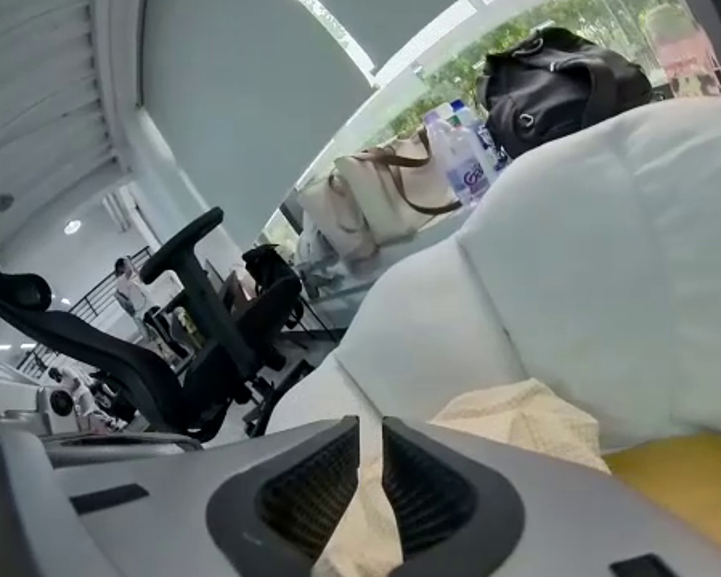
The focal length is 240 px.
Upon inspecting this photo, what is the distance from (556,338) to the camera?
20.7 centimetres

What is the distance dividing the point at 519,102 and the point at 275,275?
1.155 metres

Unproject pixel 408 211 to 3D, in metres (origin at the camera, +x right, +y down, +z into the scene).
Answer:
(0.110, -0.178, 0.541)

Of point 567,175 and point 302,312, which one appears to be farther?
point 302,312

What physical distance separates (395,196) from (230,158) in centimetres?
113.2

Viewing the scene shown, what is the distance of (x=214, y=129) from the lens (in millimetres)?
1094

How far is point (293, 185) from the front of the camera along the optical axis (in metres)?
1.024

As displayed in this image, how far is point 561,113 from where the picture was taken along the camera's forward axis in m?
0.295

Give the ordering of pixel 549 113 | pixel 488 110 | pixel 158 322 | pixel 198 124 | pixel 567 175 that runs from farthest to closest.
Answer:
1. pixel 158 322
2. pixel 198 124
3. pixel 488 110
4. pixel 549 113
5. pixel 567 175

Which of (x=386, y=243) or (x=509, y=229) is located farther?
(x=386, y=243)

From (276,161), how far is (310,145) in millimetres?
247

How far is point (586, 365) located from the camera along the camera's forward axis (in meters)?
0.175

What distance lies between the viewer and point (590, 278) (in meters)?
0.187

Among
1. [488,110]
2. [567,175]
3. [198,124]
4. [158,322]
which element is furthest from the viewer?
[158,322]

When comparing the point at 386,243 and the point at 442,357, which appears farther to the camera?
the point at 386,243

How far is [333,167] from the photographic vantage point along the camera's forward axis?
0.620m

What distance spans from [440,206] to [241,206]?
4.485 ft

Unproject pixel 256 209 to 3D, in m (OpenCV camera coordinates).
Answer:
(-0.617, -0.469, 1.350)

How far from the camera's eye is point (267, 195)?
1.192 meters

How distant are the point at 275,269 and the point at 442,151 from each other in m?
0.953

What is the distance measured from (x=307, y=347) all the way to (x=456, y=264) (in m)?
1.343

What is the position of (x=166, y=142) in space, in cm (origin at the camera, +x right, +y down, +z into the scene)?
(-165.7, -126.4, 159.1)

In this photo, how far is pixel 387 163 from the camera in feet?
1.791
